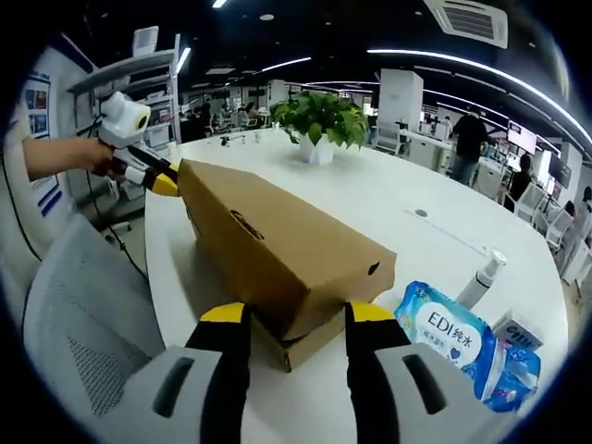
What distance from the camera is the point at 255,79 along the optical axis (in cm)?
530.5

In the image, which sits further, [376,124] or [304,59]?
[304,59]

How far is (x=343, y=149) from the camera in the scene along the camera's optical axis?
1010 millimetres

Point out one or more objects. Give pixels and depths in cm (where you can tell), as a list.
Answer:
- white pump bottle [481,277]
- grey chair [83,324]
- blue tissue pack [444,335]: 14.3 cm

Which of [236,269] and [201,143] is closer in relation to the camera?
[236,269]

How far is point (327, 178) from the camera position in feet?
2.02

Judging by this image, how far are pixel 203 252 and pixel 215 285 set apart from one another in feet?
0.27

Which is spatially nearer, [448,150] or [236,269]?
[236,269]

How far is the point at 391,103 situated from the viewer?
4.25 m

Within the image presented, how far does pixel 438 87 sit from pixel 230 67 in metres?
6.44

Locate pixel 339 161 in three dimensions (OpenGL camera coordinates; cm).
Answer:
(18.7, 24.7, -80.4)

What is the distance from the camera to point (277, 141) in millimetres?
1185

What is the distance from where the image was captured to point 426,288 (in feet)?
0.66

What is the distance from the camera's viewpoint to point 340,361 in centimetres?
17.0

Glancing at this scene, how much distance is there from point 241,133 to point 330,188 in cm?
128.4

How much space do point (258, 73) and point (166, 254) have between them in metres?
7.04

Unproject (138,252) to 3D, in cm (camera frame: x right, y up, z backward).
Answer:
(-142.5, -31.1, -130.4)

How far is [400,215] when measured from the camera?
43.4 centimetres
